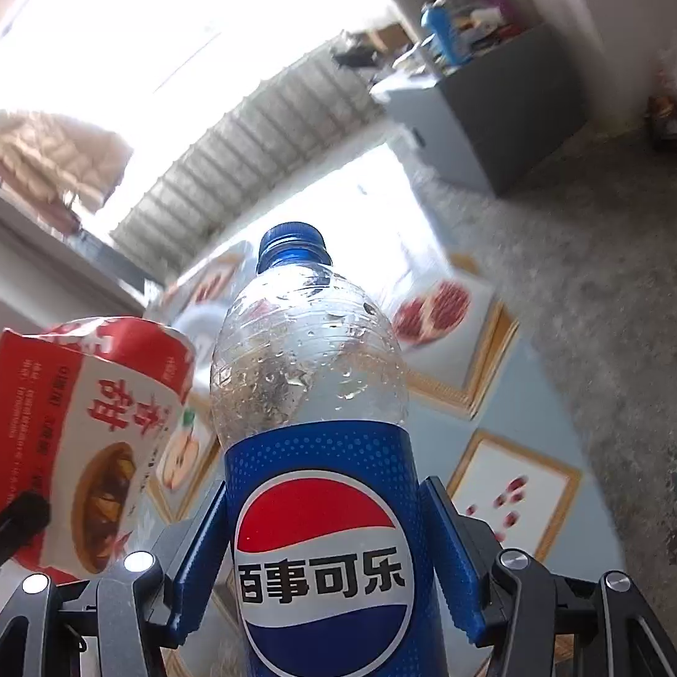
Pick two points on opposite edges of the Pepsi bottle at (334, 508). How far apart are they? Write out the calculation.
Actual size ≈ 5.0 cm
Opposite edges: (230, 520), (417, 499)
Size in pixels = √((417 - 230)² + (520 - 499)²) = 188 px
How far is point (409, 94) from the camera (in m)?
0.777
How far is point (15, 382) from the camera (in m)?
0.138
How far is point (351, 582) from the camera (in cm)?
7.9
